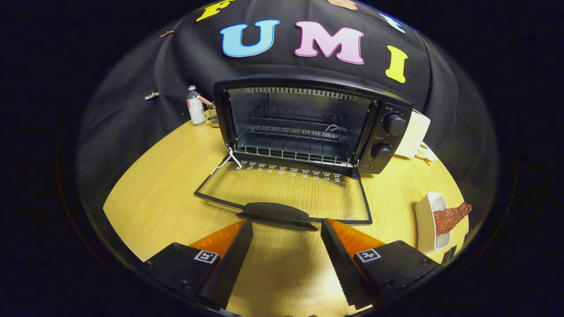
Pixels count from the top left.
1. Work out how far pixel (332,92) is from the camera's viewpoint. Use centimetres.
I'd estimate 16.6 centimetres.
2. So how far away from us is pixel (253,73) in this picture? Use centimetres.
Estimated at 55.9 centimetres.
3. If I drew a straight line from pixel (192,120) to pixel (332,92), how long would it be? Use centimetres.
About 51.7 centimetres, straight-line.
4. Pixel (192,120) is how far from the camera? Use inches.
Estimated at 17.6 inches.
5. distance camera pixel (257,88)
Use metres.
Its depth is about 0.178 metres.
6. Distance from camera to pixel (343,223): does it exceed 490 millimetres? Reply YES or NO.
NO.
